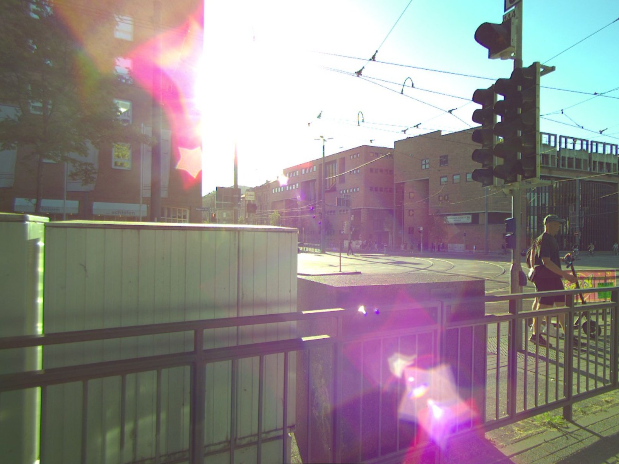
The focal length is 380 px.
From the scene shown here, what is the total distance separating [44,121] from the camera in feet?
43.3

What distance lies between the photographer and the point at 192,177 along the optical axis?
27.8 m

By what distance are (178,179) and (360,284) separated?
19.0m

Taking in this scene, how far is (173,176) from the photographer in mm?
27314

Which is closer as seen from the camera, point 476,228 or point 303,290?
point 303,290

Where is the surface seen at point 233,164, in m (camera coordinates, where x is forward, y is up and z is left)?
(32.70, 5.46, 6.41)

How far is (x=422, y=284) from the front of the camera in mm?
13039

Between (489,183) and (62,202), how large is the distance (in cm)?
2587

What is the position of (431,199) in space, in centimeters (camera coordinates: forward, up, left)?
(6936, 568, -2248)

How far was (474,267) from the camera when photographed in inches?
793

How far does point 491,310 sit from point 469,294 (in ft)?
7.76

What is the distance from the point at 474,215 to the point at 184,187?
58983mm

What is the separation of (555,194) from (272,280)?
6639cm

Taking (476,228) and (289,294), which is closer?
(289,294)

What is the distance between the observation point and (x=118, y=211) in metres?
25.5

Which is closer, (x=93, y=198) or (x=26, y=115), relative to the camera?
(x=26, y=115)

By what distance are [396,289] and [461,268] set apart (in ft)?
33.4

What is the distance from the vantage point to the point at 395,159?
251ft

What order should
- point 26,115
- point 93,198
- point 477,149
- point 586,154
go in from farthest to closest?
point 586,154 > point 93,198 > point 26,115 > point 477,149

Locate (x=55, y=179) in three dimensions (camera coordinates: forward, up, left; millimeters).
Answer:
(24216, 3089, 15552)

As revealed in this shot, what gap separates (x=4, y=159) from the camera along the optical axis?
63.0ft

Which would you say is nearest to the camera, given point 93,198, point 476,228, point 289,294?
point 289,294

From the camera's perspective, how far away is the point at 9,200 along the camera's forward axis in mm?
23281
